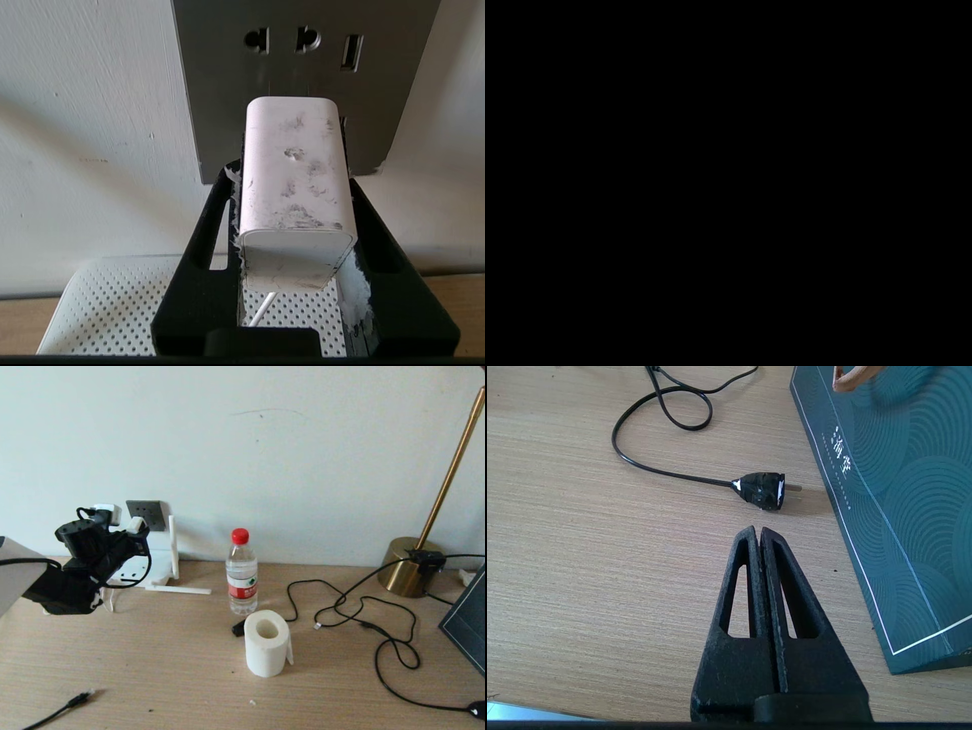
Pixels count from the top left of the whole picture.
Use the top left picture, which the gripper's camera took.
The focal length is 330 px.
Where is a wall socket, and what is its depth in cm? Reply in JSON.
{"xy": [303, 56], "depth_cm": 11.5}
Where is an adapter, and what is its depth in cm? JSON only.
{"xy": [295, 182], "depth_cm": 9.0}
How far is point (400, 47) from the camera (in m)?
0.11
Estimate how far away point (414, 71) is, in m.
0.12
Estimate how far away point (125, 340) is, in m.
0.17
